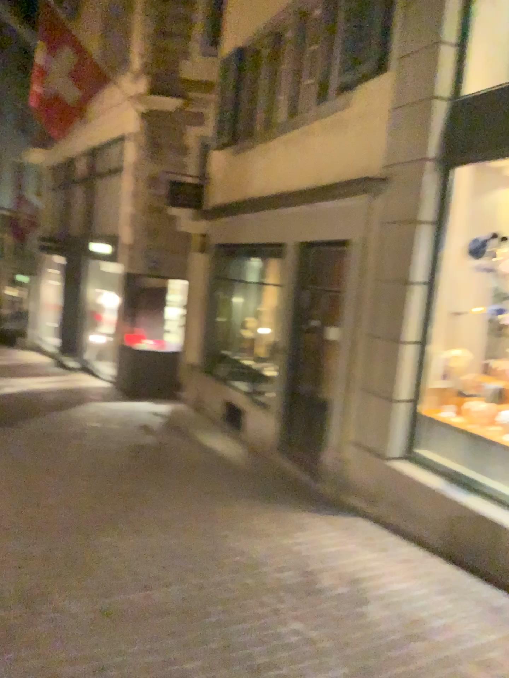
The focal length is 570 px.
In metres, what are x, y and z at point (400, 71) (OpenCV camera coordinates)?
(1.18, -2.10, 4.61)

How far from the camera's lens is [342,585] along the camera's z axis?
3.47 meters

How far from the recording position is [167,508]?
460 cm

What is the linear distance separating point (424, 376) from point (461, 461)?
2.30ft

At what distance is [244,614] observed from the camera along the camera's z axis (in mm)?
3092

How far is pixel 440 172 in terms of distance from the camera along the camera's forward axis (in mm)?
4391

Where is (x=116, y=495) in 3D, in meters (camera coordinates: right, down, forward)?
(-1.16, 1.39, 4.84)

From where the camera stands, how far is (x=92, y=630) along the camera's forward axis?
2.87 metres

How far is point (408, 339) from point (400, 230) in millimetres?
878

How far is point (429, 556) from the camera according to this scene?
13.1 feet

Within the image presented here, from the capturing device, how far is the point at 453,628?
10.0 feet

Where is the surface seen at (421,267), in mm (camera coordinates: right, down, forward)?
(1306, -498, 4445)

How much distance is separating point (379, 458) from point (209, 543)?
5.18 feet

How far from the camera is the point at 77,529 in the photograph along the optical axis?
4129 mm

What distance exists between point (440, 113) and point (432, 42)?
0.56 meters

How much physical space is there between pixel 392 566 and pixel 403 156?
10.1 ft

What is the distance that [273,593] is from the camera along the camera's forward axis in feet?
10.9

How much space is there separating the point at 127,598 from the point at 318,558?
1299 mm
